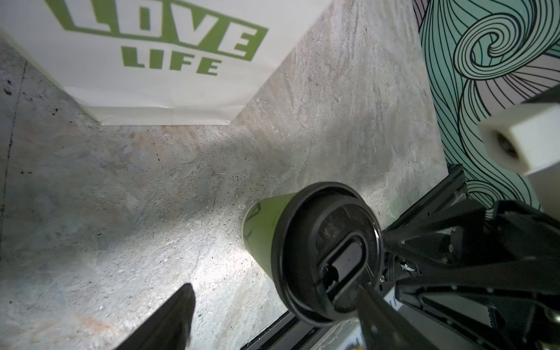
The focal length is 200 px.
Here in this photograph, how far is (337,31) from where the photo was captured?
12.06 inches

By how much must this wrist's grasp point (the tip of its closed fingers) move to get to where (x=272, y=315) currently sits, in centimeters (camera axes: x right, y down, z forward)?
(-0.3, 9.7, 13.5)

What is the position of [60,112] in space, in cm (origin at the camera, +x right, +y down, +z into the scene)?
(-16.8, -5.0, 15.3)

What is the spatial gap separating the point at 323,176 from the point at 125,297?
24.4 cm

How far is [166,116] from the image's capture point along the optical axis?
0.160 meters

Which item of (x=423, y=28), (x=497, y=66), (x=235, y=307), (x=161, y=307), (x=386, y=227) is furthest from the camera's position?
(x=423, y=28)

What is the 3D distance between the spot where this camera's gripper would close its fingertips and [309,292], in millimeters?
23

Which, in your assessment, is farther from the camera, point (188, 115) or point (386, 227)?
point (386, 227)

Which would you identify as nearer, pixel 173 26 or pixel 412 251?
pixel 173 26

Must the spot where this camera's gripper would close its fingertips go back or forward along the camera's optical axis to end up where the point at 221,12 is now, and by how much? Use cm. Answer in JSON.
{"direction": "back", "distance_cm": 1.9}

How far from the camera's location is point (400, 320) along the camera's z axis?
2.73 inches

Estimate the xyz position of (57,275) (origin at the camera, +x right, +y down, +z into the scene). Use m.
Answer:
(-0.165, 0.067, 0.147)

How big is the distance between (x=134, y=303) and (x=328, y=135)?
280mm

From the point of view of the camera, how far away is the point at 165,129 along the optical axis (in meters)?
0.187

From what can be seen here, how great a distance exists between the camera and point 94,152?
161mm

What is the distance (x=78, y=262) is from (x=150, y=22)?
0.176 meters

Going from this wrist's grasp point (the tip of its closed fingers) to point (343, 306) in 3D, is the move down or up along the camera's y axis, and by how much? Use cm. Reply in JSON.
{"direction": "down", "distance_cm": 2.0}

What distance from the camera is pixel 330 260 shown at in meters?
0.113

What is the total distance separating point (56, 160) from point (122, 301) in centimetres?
11.7

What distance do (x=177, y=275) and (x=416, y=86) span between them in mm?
522

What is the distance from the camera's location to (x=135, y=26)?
0.076 m

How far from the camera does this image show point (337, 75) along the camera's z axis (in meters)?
0.301

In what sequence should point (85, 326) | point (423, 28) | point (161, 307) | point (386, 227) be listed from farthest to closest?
1. point (423, 28)
2. point (386, 227)
3. point (85, 326)
4. point (161, 307)

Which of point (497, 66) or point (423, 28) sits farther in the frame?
point (423, 28)

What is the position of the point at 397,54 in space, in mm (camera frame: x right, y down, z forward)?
(238, -229, 383)

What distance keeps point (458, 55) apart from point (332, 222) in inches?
22.84

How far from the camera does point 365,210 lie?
0.130 meters
